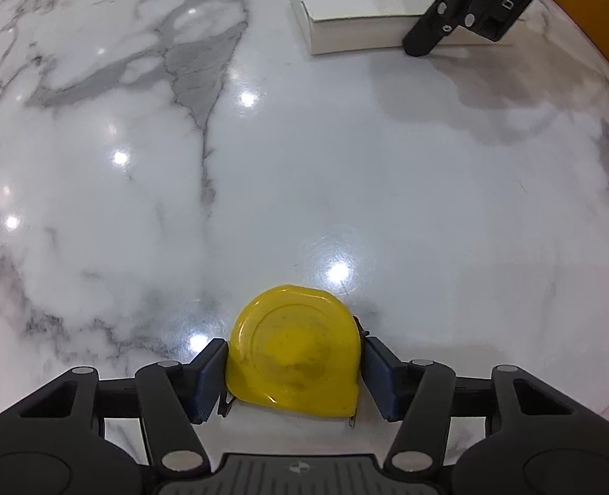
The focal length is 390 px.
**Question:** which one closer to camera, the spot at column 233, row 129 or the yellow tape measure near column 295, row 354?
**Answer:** The yellow tape measure near column 295, row 354

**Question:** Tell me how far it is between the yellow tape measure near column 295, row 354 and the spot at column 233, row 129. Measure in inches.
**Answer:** Approx. 4.6 inches

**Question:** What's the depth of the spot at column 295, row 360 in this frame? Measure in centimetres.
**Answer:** Approx. 12.6 centimetres

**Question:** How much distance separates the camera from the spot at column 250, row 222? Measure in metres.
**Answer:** Approx. 0.173 metres

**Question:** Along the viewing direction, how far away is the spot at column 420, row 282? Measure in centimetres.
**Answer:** Approx. 16.7 centimetres

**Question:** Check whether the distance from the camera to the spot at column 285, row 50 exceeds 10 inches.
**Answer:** No

